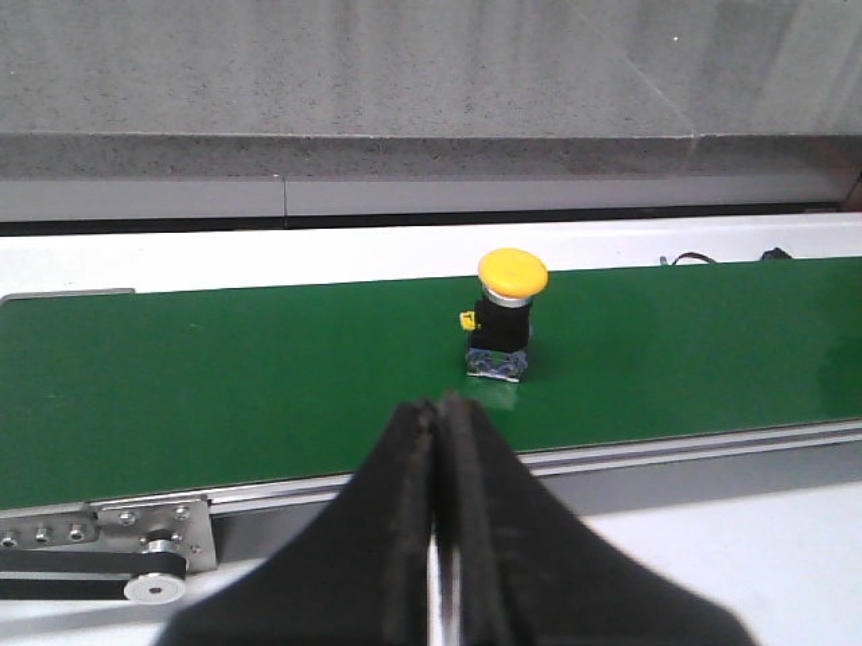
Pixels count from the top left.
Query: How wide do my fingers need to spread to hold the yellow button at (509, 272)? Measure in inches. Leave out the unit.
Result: 1.5
